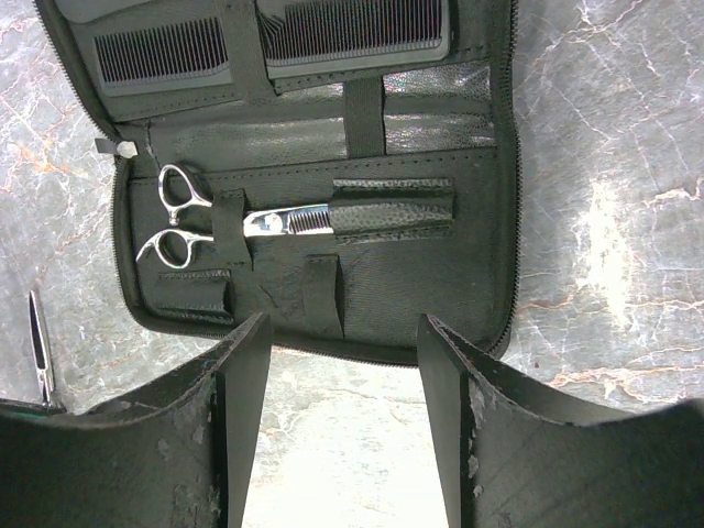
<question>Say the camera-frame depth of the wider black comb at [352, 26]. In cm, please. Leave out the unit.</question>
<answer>16.8</answer>
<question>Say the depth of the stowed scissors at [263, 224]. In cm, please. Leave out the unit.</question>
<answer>21.1</answer>
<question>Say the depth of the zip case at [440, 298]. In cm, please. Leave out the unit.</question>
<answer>18.6</answer>
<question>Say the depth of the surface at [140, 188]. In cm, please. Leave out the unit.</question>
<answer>24.5</answer>
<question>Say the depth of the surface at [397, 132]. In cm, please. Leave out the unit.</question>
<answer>18.0</answer>
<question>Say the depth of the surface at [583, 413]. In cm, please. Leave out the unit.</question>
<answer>6.6</answer>
